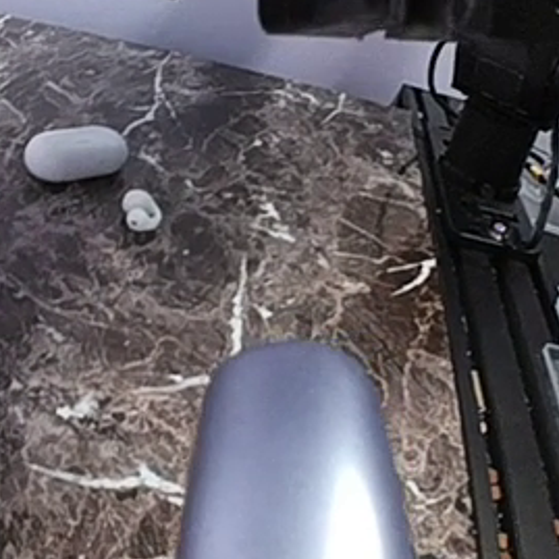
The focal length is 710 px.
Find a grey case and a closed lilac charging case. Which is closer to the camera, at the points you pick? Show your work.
Grey case: at (75, 152), depth ≈ 42.1 cm
Closed lilac charging case: at (298, 533), depth ≈ 7.7 cm
Compare the depths: 7.7 < 42.1
Closer: closed lilac charging case
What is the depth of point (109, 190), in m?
0.428
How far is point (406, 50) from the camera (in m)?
0.724
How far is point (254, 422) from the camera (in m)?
0.095
